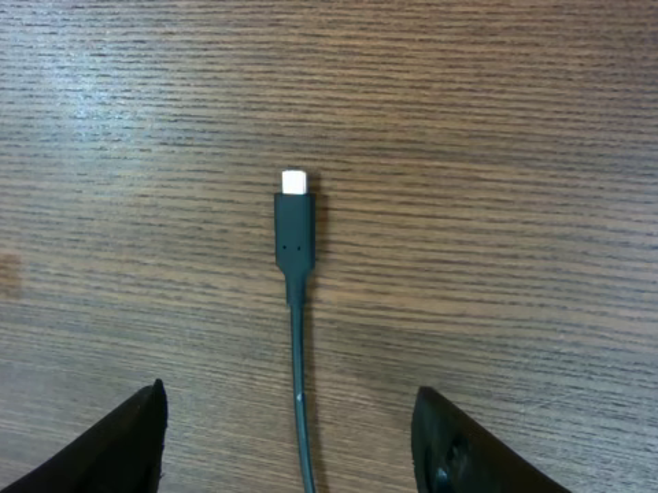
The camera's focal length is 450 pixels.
> Is point (x=381, y=408) or point (x=229, y=47) the nearer one?
Closer: point (x=229, y=47)
> How far apart, point to point, are point (x=96, y=364) and point (x=420, y=244) in centimetres?
It comes to 12.3 centimetres.
> How far does the camera sit from point (x=420, y=244) in centimetres?
It's 13.4 centimetres away.
> Need depth of point (x=562, y=366) from the camera. (in centimetres)
Somewhere near 13.8 centimetres.
